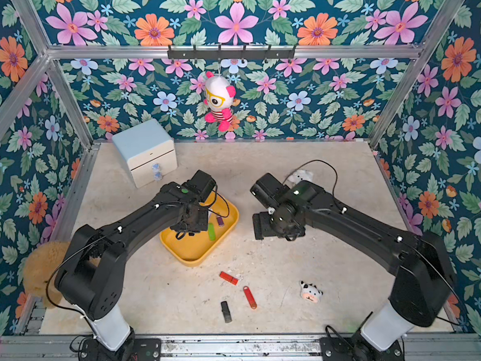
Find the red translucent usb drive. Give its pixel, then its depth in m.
(250, 298), 0.844 m
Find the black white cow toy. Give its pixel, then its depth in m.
(310, 292), 0.829 m
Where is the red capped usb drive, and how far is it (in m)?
(234, 281), 0.872 m
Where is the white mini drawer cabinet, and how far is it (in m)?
(143, 145), 1.002 m
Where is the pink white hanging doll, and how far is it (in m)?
(220, 100), 0.990 m
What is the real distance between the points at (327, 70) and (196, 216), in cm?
69.0
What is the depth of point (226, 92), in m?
0.98
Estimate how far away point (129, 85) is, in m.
1.07
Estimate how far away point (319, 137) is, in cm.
126.9
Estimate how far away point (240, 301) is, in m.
0.84
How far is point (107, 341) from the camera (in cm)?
60.3
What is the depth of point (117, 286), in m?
0.49
